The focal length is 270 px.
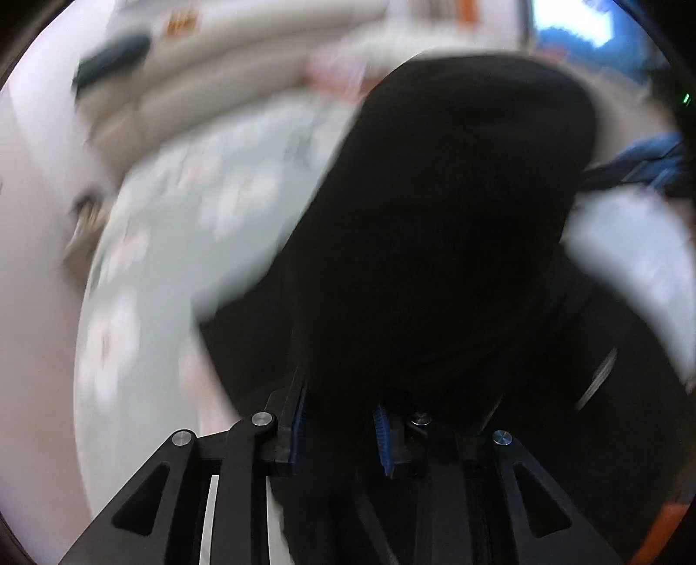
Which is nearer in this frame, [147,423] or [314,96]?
[147,423]

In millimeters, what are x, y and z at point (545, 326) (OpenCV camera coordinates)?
(195, 28, 205)

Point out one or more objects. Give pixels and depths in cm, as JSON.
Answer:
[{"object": "pale green floral bedsheet", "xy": [174, 244], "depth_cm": 41.8}]

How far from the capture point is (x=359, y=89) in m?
0.877

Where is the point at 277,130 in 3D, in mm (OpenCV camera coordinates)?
(-208, -528, 717)

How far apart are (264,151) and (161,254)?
384mm

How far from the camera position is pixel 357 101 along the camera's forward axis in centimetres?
83.5

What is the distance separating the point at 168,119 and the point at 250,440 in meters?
1.508

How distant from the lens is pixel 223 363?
25.6 centimetres

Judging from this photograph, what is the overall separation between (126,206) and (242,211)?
0.596 metres

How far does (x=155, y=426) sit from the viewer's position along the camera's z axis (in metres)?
0.221

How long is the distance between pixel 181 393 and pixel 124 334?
0.174m

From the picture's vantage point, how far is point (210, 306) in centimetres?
31.1

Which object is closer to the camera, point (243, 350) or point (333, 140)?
point (243, 350)

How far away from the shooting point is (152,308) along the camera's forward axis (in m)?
0.329

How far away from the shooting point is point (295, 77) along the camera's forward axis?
1.088m

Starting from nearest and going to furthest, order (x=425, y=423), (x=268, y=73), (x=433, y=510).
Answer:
(x=433, y=510) → (x=425, y=423) → (x=268, y=73)

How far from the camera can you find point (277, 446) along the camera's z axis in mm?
69
